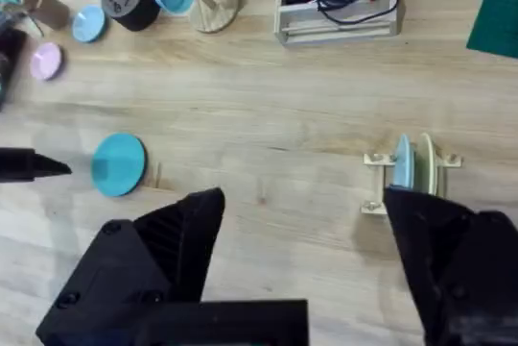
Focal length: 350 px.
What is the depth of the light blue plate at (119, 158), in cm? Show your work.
Actual size ≈ 11.3 cm
Opposite edges: (118, 134), (118, 195)
Size in the image = 195 − 134 = 61 px
Distance = focal length × actual size ÷ size in the image = 350 × 11.3 ÷ 61 = 64.8 cm
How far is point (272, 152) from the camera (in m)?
0.55
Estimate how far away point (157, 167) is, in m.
0.61
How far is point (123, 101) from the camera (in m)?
0.66
